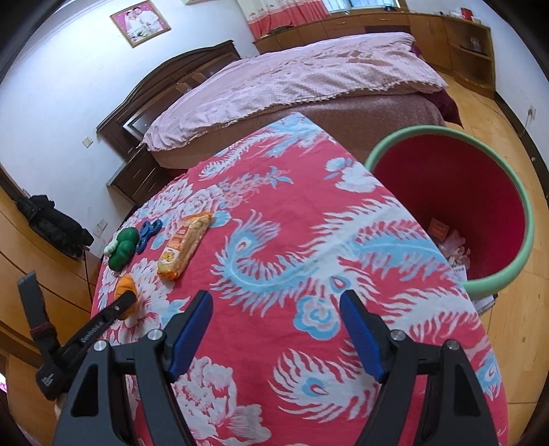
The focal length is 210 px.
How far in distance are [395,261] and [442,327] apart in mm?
63

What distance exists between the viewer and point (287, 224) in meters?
0.207

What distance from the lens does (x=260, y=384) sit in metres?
0.132

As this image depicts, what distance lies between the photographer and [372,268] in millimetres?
148

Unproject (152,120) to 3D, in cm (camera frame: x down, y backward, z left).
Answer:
(-113.1, -152.7, 118.1)

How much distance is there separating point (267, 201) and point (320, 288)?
0.409 ft

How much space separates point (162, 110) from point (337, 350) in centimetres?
228.8

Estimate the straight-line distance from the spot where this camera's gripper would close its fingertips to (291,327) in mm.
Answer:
39

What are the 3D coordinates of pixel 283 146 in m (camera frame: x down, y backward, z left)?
(-0.138, -0.296, -0.012)

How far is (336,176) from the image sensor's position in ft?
0.710

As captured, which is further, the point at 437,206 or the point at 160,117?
the point at 160,117

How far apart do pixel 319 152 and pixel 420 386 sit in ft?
0.879

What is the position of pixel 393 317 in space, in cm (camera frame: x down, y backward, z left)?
(5.4, -12.1, -8.1)

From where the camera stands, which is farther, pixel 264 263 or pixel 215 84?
pixel 215 84

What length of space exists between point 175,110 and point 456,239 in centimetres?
194.9

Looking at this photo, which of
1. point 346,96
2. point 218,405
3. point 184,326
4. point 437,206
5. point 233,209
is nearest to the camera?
point 184,326

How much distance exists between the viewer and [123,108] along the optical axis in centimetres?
130.6

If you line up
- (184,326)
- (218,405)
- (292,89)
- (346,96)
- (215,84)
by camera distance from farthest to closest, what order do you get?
(215,84), (292,89), (346,96), (218,405), (184,326)

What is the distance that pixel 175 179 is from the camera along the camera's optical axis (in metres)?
0.408

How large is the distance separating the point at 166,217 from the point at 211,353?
257 mm

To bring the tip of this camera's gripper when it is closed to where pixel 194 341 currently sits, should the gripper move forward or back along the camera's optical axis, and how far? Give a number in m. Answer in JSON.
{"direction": "back", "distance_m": 0.043}

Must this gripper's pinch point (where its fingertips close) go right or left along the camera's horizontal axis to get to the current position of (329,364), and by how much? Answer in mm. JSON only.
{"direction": "right", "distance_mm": 36}

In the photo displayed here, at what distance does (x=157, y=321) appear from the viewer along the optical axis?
0.212 meters

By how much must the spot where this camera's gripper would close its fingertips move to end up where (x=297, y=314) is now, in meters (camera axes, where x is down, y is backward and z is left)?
(0.022, -0.025, -0.016)

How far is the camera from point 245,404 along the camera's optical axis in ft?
0.413

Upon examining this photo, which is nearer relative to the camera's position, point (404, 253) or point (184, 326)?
point (184, 326)

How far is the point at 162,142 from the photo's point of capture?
1251 mm
